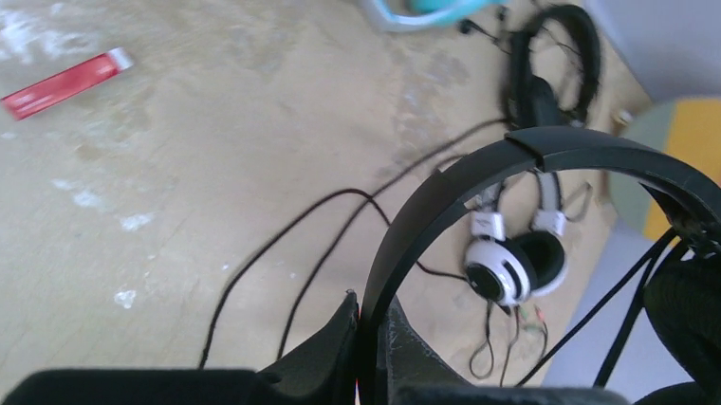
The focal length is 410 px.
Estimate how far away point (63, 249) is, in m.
0.317
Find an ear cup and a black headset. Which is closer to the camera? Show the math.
Ear cup: pixel (538, 244), depth ≈ 59.2 cm
Black headset: pixel (706, 298), depth ≈ 14.3 cm
Compare the depths: 14.3 < 59.2
Closer: black headset
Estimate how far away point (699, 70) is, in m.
0.629
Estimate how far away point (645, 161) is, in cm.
10.9
